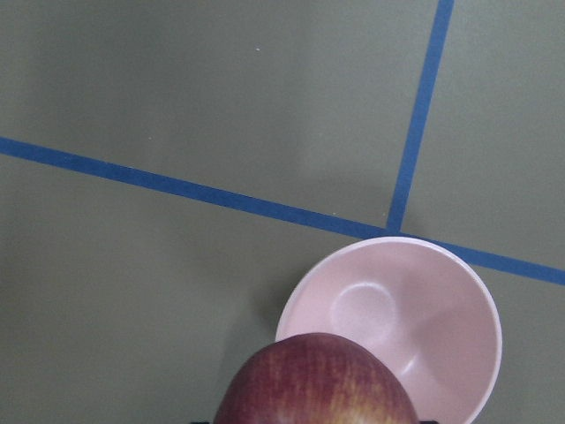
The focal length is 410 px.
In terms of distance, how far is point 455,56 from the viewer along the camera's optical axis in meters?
0.262

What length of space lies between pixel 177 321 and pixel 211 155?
0.355 ft

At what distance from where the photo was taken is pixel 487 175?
0.269 meters

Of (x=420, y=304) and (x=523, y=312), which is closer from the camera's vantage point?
(x=420, y=304)

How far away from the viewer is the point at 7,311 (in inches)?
10.13

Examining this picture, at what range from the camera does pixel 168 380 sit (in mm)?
265

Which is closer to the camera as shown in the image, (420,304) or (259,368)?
(259,368)

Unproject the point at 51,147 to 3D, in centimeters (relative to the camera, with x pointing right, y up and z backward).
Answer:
(-14.2, 4.1, -25.2)

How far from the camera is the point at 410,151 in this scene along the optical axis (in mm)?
265

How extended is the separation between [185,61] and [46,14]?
88 mm

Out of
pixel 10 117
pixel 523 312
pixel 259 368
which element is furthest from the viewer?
pixel 523 312

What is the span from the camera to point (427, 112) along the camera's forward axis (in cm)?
26.4

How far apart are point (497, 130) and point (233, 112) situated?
171 millimetres

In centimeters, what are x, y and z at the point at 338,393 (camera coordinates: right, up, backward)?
(1.8, -5.9, -13.4)

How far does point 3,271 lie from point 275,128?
193 millimetres

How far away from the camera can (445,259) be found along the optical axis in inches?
8.66

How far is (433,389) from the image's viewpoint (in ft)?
0.799

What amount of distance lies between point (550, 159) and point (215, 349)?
0.253 metres

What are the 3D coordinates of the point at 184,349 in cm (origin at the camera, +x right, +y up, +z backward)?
(-6.3, -8.7, -26.4)

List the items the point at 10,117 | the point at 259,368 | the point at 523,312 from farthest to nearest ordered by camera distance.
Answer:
1. the point at 523,312
2. the point at 10,117
3. the point at 259,368

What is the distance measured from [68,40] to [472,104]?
0.256 metres

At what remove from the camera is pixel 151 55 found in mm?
252

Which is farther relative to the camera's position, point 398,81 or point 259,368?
point 398,81
